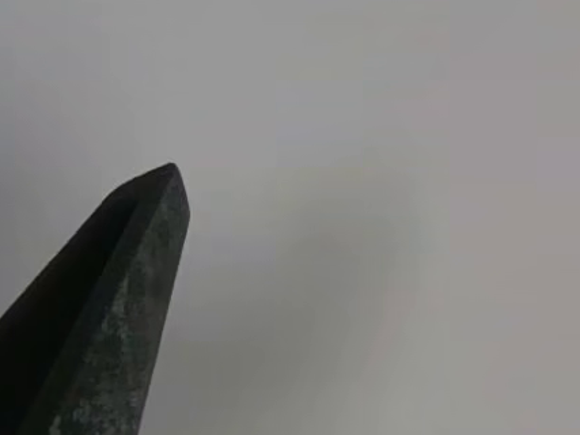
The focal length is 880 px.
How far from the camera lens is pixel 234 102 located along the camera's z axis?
0.301 m

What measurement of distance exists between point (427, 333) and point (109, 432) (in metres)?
0.186

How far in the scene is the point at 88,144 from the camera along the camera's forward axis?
0.307 m

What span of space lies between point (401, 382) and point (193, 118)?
11.1cm

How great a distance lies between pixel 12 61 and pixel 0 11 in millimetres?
20

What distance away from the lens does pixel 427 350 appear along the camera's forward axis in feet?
0.883

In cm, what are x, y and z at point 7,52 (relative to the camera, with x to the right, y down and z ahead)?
(-9.4, -5.6, 32.1)

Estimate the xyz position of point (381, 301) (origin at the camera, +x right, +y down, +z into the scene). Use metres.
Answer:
(0.030, 0.026, 0.276)

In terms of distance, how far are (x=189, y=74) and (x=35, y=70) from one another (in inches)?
2.09

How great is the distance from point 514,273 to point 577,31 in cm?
8.6

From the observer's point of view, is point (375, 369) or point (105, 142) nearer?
point (375, 369)

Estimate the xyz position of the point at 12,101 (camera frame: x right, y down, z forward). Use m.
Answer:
(-0.091, -0.039, 0.316)

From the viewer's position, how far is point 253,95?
11.82 inches

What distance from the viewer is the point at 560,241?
0.269 metres

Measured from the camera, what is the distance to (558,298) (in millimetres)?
265

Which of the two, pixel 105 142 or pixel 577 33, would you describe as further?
pixel 105 142

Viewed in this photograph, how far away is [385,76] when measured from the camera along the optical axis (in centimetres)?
29.3

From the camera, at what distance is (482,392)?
26.3 cm

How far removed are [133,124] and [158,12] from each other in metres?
0.041

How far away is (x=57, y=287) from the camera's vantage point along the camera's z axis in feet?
0.327
